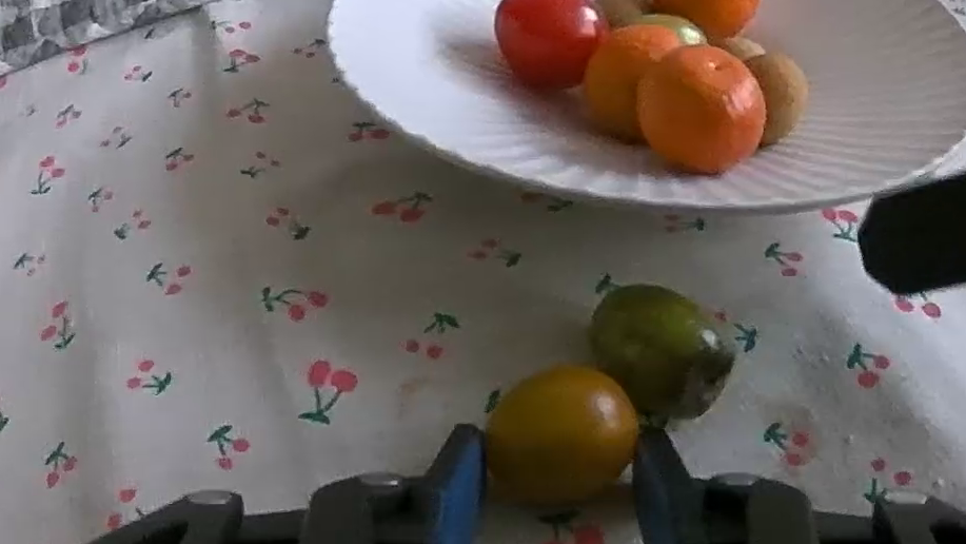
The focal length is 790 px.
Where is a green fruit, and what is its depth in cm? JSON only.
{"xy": [662, 350], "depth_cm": 16.8}
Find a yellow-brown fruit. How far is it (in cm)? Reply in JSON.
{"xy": [562, 434], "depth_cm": 14.3}
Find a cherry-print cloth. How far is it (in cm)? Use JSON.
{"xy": [45, 311], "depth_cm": 19.6}
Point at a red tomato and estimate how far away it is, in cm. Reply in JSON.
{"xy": [548, 32], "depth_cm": 23.9}
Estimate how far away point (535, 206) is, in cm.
22.9
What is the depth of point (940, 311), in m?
0.199
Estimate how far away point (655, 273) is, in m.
0.210
